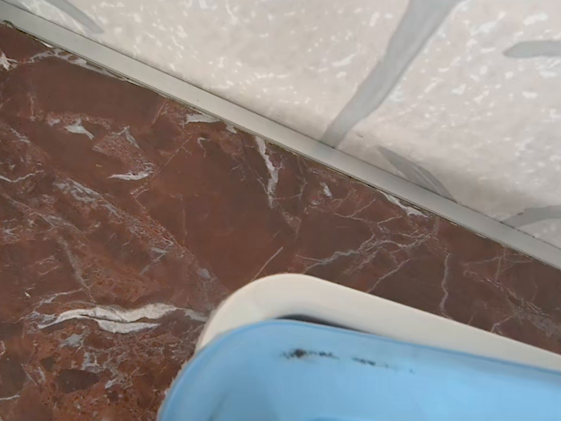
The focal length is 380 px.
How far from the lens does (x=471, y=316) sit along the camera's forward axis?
0.378 m

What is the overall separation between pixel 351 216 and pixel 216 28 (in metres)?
0.193

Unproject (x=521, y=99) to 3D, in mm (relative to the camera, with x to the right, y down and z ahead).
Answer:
(172, -75, 346)

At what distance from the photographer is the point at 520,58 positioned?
0.319 metres

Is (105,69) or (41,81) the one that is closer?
(41,81)

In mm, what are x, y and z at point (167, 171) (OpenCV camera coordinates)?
(-99, -31, 317)

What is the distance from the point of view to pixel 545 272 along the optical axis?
1.409ft

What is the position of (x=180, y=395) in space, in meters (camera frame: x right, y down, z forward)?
(-0.025, 0.042, 0.088)

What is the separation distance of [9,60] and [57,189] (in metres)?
0.124

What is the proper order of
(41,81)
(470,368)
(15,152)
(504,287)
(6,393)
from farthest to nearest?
1. (504,287)
2. (41,81)
3. (15,152)
4. (6,393)
5. (470,368)

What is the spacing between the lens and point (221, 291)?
0.976 ft

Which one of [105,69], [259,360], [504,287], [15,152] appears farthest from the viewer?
[504,287]

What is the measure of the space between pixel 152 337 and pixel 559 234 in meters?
0.418

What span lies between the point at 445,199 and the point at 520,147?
0.079 m

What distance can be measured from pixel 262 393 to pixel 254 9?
28.9cm

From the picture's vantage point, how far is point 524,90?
1.115 feet

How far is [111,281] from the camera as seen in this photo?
0.874 ft

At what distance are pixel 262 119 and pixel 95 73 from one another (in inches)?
6.37

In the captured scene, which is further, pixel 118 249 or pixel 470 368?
pixel 118 249

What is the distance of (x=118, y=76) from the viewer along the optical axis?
335mm

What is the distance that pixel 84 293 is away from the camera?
10.06 inches

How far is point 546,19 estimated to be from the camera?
0.297 metres

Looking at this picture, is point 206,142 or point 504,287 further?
point 504,287
